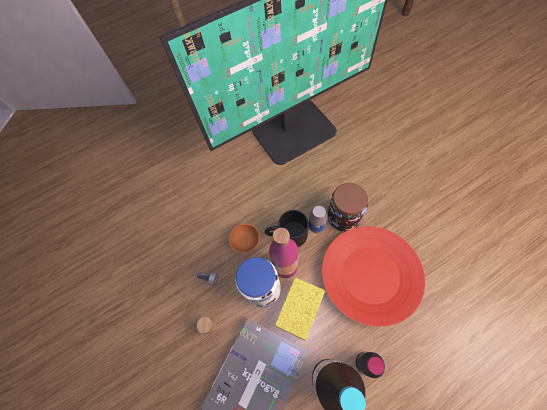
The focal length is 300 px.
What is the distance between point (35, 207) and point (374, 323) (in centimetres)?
97.6

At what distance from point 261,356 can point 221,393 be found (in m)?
0.11

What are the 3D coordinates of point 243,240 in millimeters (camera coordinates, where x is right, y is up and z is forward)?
(-78, -92, 787)

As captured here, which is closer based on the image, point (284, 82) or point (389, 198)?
point (284, 82)

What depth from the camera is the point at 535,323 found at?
0.66 m

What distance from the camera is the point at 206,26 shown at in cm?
52.4

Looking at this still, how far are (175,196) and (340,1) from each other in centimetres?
62.5

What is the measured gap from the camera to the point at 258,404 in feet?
2.02

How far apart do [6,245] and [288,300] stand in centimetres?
79.5

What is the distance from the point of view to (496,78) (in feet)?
3.15

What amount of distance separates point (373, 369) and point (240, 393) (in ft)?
0.91

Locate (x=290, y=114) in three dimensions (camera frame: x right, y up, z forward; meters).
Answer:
(0.048, 0.258, 0.861)

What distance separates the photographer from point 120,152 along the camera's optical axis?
945mm

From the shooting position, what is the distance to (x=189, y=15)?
3.985 ft

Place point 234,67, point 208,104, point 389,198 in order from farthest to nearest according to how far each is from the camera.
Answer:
point 389,198 > point 208,104 > point 234,67

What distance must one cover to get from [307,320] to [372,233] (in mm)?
269

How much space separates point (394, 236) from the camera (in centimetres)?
74.3

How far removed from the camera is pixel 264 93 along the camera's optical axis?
0.73 m

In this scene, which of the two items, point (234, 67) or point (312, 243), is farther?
point (312, 243)

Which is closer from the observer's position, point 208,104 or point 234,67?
point 234,67

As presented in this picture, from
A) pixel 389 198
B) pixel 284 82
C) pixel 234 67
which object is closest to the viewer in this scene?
pixel 234 67

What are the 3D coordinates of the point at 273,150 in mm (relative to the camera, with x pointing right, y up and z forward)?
(-1, 161, 893)

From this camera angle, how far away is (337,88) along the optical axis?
0.99 metres
